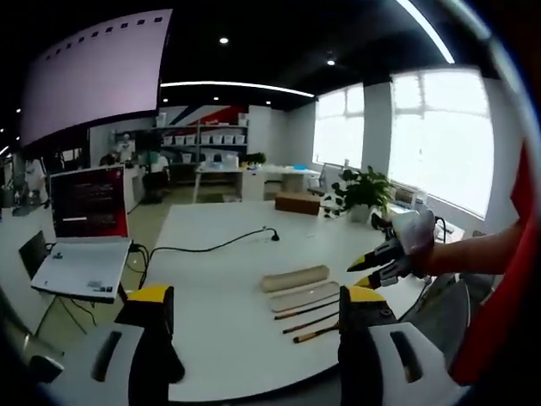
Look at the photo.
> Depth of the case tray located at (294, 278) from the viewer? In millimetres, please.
About 545 mm.
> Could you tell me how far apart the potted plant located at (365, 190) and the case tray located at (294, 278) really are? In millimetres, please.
About 779 mm apart.
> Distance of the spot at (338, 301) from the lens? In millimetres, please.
The depth is 457 mm.
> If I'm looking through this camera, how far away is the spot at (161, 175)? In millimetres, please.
Depth: 3725 mm.
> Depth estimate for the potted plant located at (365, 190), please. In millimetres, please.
Estimated at 1033 mm.
